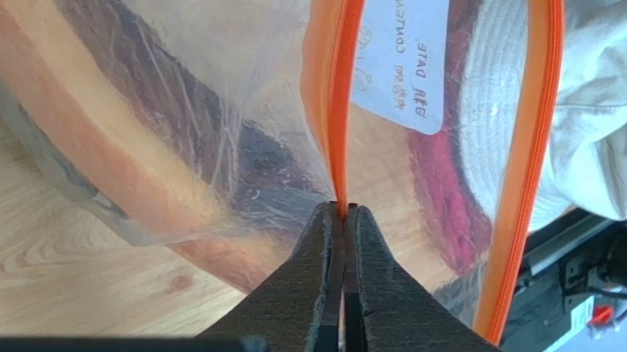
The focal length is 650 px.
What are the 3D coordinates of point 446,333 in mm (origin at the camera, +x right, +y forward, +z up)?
(17, 81, -19)

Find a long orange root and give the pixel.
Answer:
[52,95]

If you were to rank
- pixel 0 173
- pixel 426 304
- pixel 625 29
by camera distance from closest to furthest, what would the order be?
pixel 426 304
pixel 0 173
pixel 625 29

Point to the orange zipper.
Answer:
(349, 44)

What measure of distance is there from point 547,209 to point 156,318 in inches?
13.52

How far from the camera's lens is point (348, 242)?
120 mm

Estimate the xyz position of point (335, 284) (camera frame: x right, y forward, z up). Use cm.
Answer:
(0.3, 10.0, -1.6)

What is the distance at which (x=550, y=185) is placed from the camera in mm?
503

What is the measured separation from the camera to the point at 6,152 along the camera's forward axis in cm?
33.7

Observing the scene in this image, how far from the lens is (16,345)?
3.5 cm

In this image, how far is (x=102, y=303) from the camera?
0.394 m

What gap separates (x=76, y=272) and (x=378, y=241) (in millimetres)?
300

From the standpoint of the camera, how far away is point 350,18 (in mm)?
96

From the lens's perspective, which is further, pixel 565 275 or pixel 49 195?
pixel 565 275

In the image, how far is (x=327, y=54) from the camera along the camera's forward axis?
0.097m

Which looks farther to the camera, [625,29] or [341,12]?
[625,29]

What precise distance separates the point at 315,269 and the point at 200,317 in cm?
35.2

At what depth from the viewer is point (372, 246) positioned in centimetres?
11.7

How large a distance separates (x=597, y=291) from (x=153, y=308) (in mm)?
539
